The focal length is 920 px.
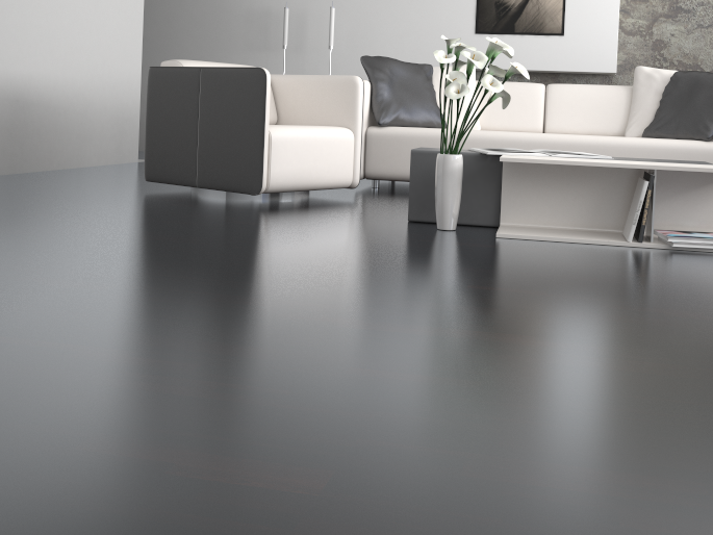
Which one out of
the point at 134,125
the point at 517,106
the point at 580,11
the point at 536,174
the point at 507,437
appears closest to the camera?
the point at 507,437

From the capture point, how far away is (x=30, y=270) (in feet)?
8.39

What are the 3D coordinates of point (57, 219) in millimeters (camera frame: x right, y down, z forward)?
(-1170, -192, 3616)

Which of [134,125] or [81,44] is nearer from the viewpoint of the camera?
[81,44]

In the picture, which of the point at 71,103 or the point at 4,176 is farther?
the point at 71,103

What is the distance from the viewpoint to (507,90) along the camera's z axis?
5.90 meters

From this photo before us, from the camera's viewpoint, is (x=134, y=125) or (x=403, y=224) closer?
(x=403, y=224)

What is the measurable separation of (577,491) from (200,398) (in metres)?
0.62

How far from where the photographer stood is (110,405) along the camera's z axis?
1.49 meters

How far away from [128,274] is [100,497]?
1454 mm

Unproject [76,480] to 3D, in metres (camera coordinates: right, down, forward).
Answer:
(-0.35, 0.26, 1.20)

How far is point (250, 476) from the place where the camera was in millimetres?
1239

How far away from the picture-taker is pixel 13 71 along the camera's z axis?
5392mm

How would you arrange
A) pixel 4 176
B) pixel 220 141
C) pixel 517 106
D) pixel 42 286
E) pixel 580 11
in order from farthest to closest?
pixel 580 11 → pixel 517 106 → pixel 4 176 → pixel 220 141 → pixel 42 286

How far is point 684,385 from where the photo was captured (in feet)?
5.64

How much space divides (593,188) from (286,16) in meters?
4.70

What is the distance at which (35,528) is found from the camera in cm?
107

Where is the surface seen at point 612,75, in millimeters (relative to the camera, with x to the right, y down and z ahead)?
(2197, -1635, 7683)

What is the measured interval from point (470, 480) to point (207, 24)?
7.54 m

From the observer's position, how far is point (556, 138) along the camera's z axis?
17.3 ft

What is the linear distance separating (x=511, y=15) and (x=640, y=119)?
90.8 inches

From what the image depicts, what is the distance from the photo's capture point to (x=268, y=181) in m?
4.39

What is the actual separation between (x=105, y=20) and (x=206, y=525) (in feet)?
19.2
